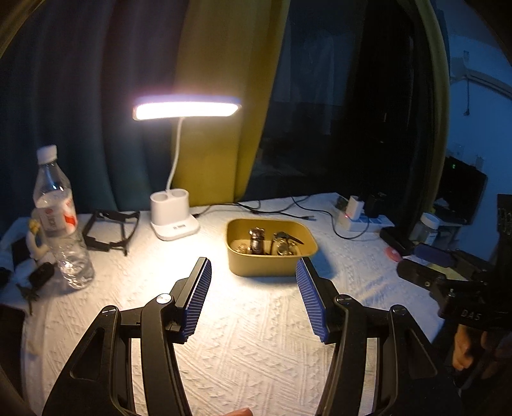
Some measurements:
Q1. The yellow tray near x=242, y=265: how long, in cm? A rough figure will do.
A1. Around 17 centimeters, longest side.

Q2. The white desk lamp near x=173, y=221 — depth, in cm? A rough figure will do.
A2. Somewhere near 42 centimeters.

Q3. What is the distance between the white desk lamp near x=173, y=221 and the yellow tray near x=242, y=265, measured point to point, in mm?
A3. It's about 204 millimeters.

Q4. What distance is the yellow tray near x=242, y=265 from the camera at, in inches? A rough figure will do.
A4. Looks like 12 inches.

